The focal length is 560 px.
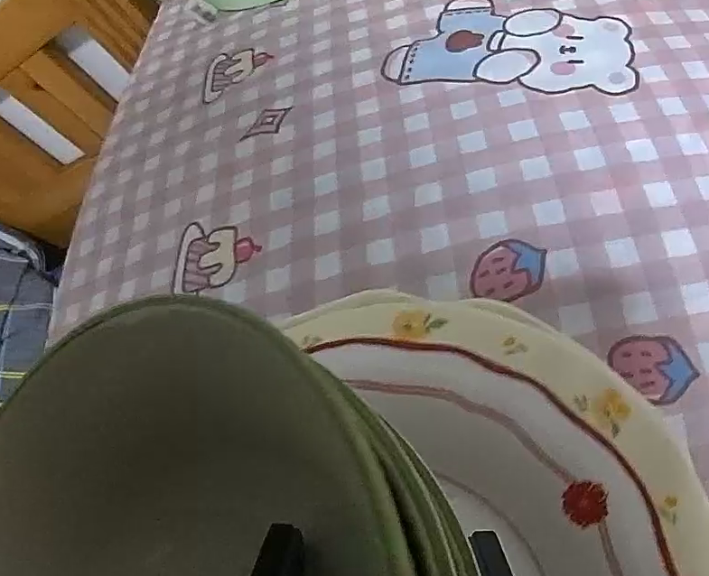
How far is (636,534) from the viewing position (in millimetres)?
110

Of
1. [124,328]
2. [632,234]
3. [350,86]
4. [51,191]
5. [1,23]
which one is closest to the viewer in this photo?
[124,328]

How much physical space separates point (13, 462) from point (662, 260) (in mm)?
219

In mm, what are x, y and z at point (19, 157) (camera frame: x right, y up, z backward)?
(-497, 221, -716)

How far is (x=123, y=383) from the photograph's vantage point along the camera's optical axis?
0.110 metres

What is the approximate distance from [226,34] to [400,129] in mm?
204

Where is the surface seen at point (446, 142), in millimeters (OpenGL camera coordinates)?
(42, 69, -253)

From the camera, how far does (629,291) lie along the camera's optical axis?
188 millimetres

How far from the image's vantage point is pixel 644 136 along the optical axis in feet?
0.709

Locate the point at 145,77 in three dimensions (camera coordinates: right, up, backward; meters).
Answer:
(-0.166, 0.176, -0.406)

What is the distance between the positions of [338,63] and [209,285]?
15.2 centimetres

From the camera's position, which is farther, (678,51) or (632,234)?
(678,51)

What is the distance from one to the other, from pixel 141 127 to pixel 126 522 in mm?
315

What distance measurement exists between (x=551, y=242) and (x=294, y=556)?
6.26 inches

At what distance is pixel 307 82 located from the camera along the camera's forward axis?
12.38 inches

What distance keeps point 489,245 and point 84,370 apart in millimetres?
160

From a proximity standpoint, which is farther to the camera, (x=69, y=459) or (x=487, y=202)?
(x=487, y=202)

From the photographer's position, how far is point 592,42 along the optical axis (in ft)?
0.832

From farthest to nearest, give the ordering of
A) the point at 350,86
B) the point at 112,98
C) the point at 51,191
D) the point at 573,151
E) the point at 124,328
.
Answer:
the point at 51,191, the point at 112,98, the point at 350,86, the point at 573,151, the point at 124,328

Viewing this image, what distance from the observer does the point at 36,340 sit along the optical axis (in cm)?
72.8

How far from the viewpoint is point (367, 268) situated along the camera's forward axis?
23.6cm

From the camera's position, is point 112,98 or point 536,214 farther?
point 112,98

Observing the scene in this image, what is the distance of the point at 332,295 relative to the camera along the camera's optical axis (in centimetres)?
23.6
